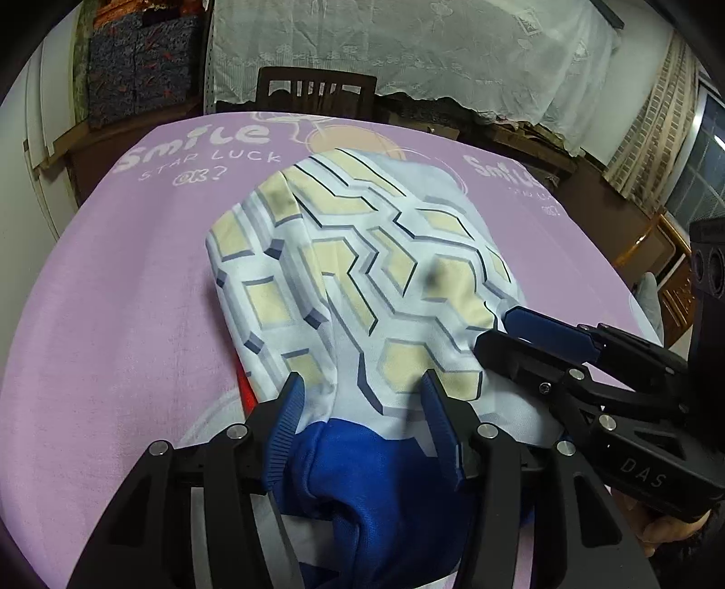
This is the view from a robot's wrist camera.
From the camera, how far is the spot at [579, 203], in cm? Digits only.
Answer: 115.7
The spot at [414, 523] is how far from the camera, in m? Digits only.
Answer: 0.083
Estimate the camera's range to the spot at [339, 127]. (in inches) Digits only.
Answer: 15.3
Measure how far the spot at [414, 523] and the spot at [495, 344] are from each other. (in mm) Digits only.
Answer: 89
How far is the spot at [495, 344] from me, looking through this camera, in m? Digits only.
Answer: 0.124
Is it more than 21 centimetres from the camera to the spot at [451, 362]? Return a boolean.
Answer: false
